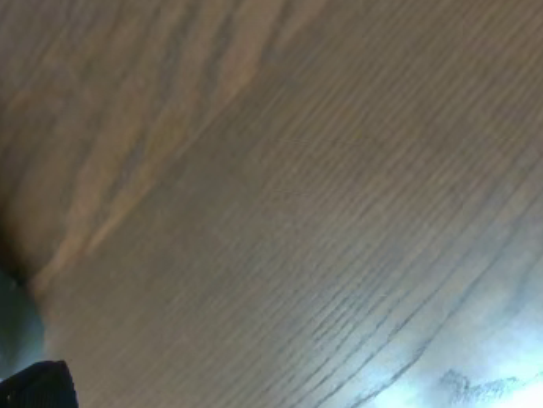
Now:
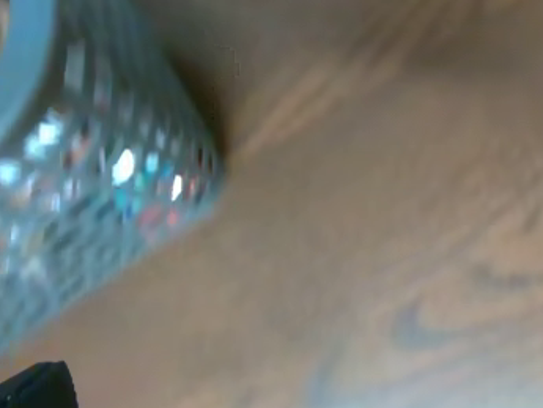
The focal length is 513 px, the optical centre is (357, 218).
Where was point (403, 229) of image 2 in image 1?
[329, 341]
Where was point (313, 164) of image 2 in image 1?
[166, 269]
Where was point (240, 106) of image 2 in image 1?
[19, 197]
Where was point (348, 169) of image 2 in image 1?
[221, 267]
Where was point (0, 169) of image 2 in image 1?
out of view
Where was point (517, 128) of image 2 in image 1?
[471, 151]
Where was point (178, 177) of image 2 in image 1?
out of view
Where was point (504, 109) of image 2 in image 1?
[444, 122]
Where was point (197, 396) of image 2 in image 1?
out of view
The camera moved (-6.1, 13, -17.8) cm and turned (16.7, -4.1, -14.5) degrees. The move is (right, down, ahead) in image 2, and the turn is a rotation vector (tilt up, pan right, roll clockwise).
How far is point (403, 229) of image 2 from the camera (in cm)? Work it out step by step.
In image 1: (329, 341)
Lens distortion: small
Without the rotation = (329, 341) rotated by (-16.7, 4.1, 14.5) degrees = (311, 506)
Parallax in y = 506 - 229 = 277 px
Pixels from centre = 506 - 218 = 288 px
Depth = (focal length × move down - pixels from centre × move ahead) / parallax = (513 × 13 - 288 × (-17.8)) / 277 = (6669 - (-5126.4)) / 277 = 11795.4 / 277 = 42.6 cm
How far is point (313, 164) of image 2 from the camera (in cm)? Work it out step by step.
In image 1: (166, 269)
Lens distortion: small
Without the rotation = (166, 269) rotated by (-16.7, 4.1, 14.5) degrees = (170, 375)
Parallax in y = 375 - 164 = 211 px
Pixels from centre = 375 - 218 = 157 px
Depth = (focal length × move down - pixels from centre × move ahead) / parallax = (513 × 13 - 157 × (-17.8)) / 211 = (6669 - (-2794.6)) / 211 = 9463.6 / 211 = 44.9 cm
